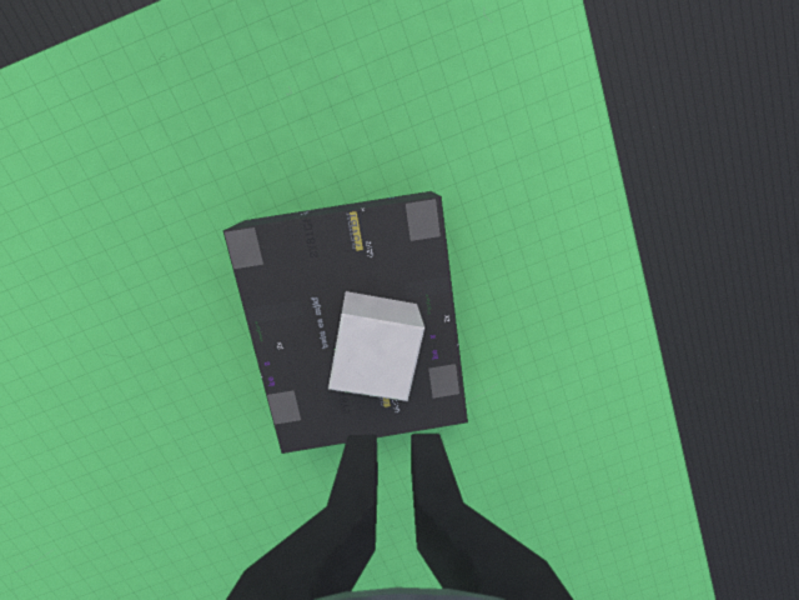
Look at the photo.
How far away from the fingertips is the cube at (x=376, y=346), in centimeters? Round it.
approx 9 centimetres
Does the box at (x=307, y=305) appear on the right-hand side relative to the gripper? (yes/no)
no
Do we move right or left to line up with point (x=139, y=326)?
Left.
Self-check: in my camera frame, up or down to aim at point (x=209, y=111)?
Shift up.
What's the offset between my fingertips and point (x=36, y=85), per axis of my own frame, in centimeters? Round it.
It's 17 centimetres left, 10 centimetres up and 15 centimetres forward.
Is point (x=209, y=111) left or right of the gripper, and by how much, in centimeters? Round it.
9 centimetres left, approximately.
